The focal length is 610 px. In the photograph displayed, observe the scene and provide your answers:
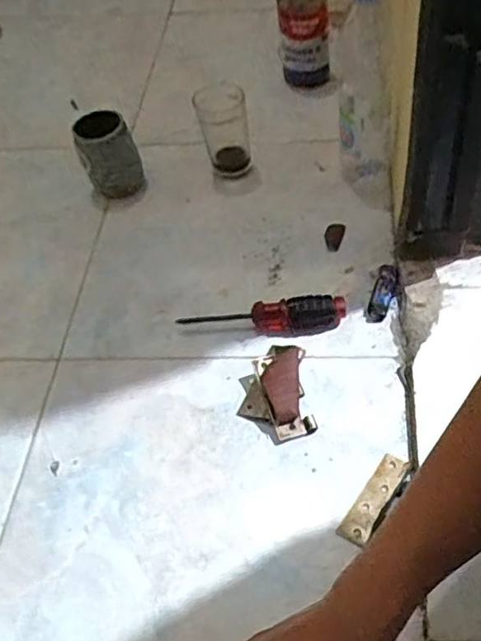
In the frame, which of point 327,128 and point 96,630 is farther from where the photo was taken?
point 327,128

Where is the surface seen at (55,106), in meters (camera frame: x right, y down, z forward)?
(-0.281, -0.326, 1.080)

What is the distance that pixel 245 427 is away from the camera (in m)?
0.623

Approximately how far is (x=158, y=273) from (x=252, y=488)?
1.076ft

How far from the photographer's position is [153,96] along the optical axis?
42.07 inches

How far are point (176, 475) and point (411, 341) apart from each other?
289 mm

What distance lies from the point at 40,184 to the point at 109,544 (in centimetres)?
60.5

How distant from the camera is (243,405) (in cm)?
64.2

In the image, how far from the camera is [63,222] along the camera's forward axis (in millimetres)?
902

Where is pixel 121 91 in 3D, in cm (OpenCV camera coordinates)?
(-18.4, -36.2, 110.6)

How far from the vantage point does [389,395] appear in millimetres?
624

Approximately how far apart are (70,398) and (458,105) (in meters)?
0.492

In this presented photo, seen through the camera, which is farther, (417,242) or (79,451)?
(417,242)

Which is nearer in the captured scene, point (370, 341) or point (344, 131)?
point (370, 341)

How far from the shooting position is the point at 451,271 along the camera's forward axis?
2.334 feet

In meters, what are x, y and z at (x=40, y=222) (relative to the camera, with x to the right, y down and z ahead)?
(-0.264, -0.123, 0.903)

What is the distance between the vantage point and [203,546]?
0.545m

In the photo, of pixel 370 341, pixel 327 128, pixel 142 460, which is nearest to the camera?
pixel 142 460

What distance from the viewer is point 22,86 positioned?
1.148m

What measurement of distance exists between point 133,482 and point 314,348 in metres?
0.239

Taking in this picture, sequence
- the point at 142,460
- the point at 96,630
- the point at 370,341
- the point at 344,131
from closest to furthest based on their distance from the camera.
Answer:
the point at 96,630 < the point at 142,460 < the point at 370,341 < the point at 344,131

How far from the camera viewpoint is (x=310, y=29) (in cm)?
97.5

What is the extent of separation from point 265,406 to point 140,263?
0.293 meters
